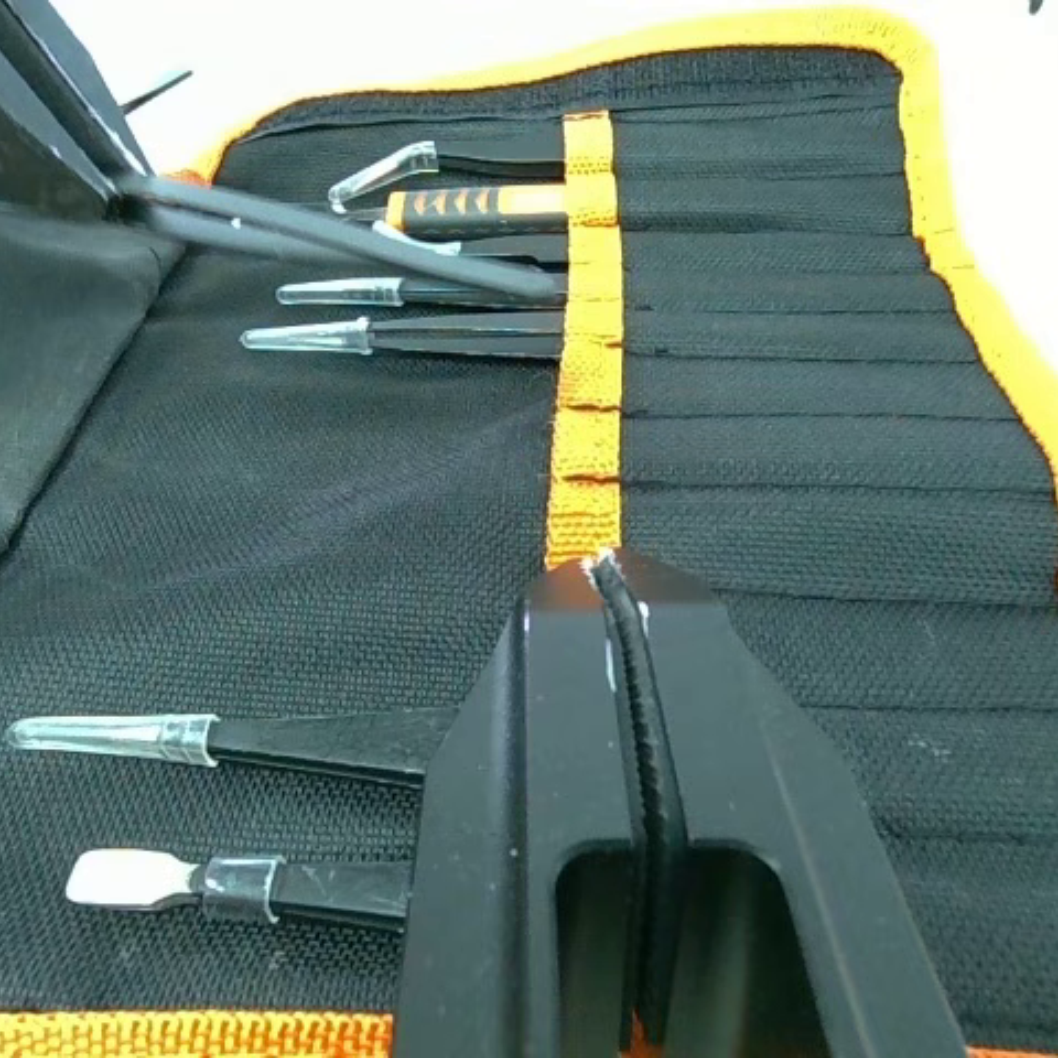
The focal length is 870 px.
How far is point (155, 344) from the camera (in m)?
0.160
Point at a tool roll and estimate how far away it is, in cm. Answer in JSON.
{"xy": [87, 505], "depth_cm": 13.3}
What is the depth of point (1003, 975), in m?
0.079
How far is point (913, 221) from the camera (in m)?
0.163
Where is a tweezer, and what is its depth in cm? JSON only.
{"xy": [532, 155], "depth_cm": 18.1}
